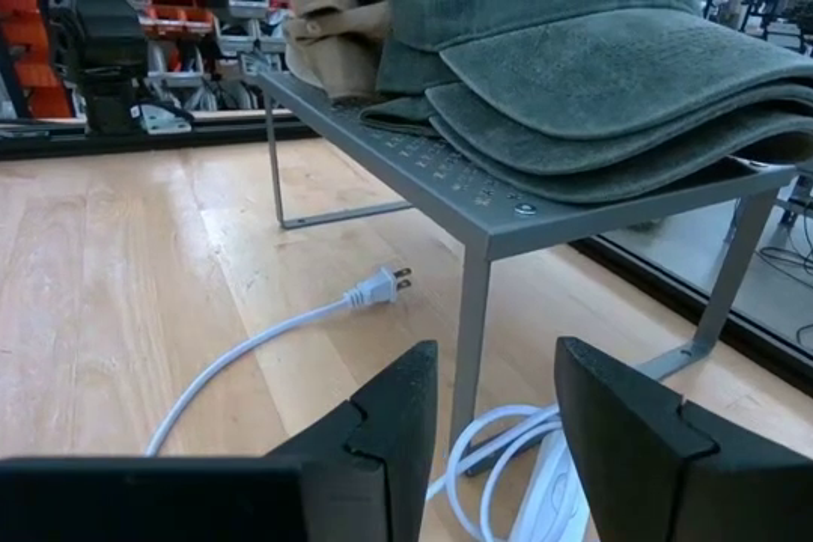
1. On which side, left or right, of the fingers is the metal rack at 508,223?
right
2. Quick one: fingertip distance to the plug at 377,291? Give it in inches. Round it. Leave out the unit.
10
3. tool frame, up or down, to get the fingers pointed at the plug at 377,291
down
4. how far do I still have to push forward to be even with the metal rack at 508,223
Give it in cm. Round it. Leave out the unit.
8
